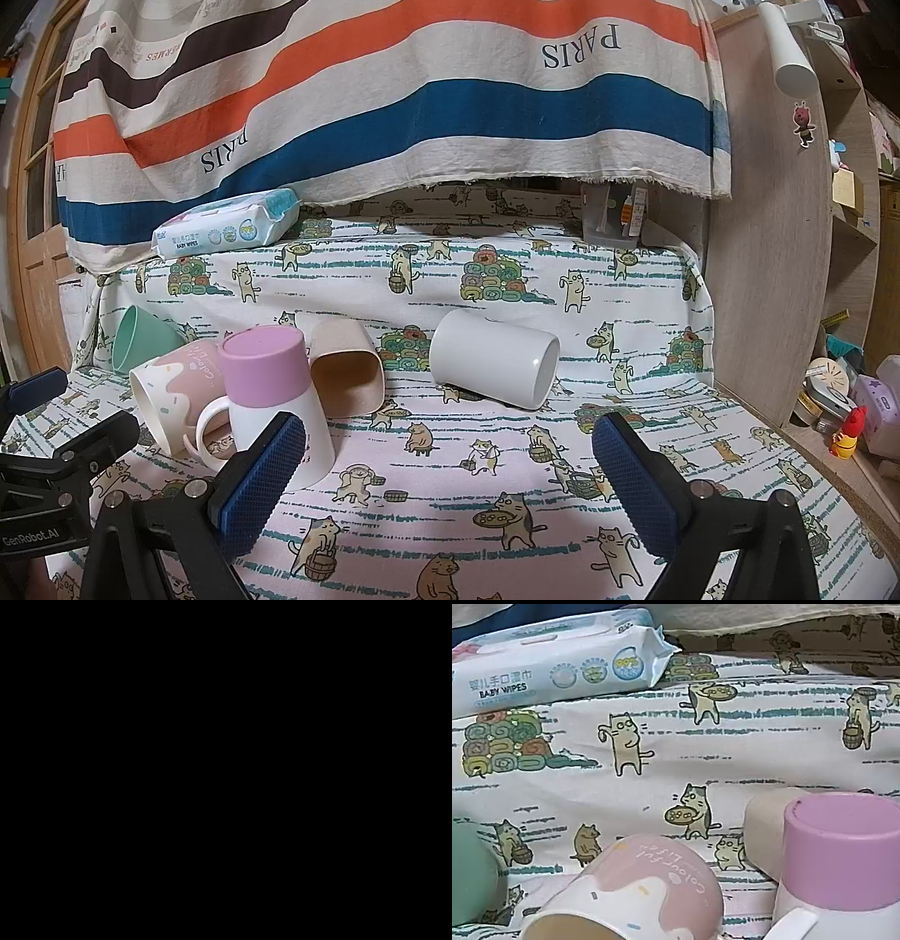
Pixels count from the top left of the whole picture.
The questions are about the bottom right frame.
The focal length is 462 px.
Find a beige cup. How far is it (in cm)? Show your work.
Pixel: (770, 821)
Opposite edges: (754, 867), (782, 788)
Size in pixels = √((782 − 754)² + (867 − 788)²) = 84 px
Real size ≈ 6.7 cm
Distance = focal length × real size / size in pixels = 462 × 6.7 / 84 = 36.9 cm
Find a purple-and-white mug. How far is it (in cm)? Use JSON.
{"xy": [841, 907], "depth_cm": 19.4}
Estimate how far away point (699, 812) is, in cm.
38.2
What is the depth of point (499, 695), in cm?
32.8
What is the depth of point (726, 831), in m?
0.386
